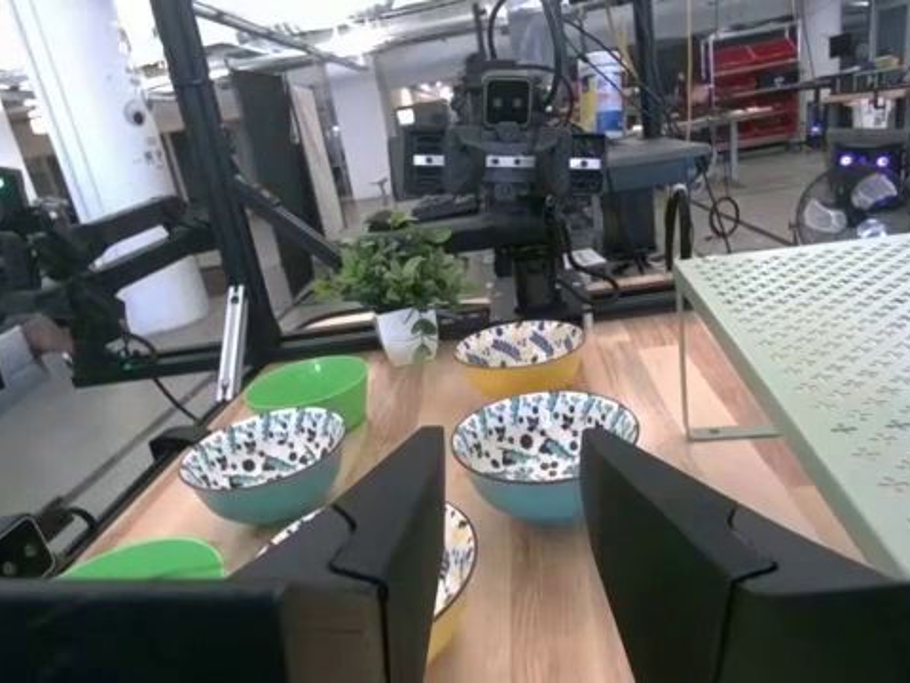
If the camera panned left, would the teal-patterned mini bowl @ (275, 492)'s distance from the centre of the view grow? no
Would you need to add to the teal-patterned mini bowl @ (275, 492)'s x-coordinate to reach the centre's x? yes
